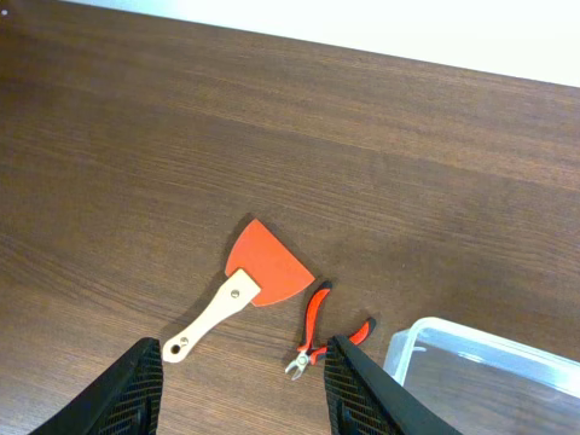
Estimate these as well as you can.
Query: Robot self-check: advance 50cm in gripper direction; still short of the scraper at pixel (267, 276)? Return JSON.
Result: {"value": false}
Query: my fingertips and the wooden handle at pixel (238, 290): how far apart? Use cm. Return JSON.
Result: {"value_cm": 35.2}
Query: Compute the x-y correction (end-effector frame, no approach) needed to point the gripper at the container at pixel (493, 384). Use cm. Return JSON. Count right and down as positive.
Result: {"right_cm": 26.1, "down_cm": 26.6}
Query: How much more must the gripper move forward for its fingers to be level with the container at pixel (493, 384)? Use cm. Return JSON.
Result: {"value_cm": 22.2}
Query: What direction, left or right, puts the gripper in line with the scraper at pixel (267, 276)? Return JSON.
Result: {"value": "right"}
